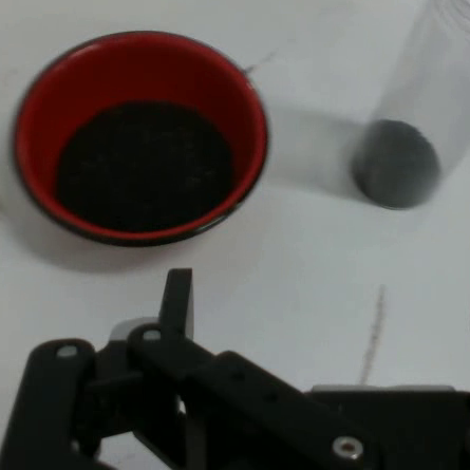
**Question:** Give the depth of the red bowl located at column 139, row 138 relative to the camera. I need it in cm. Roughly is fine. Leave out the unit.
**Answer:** 42

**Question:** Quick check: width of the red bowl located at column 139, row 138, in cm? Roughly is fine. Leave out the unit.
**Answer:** 15

